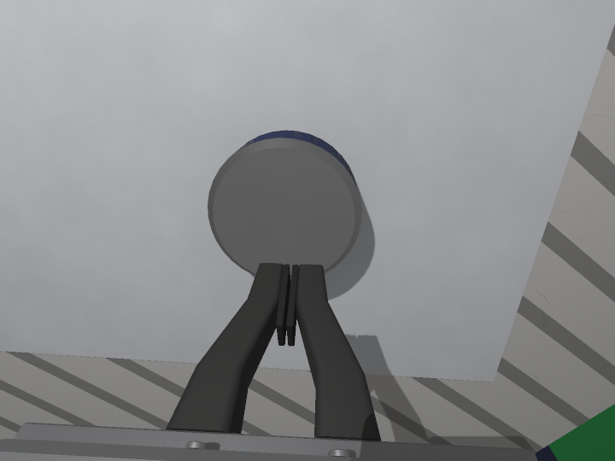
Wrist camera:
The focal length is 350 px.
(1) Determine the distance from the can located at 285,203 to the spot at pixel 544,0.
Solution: Roughly 0.164 m in a straight line.
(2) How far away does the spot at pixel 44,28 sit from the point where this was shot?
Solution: That's 0.190 m.
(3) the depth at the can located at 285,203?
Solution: Maybe 0.187 m.
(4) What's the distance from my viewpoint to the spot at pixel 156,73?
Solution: Depth: 0.197 m.
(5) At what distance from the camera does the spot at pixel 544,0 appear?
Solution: 0.175 m.
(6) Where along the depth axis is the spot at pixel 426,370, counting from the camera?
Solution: Somewhere near 0.274 m.
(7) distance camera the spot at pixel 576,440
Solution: It's roughly 1.429 m from the lens.
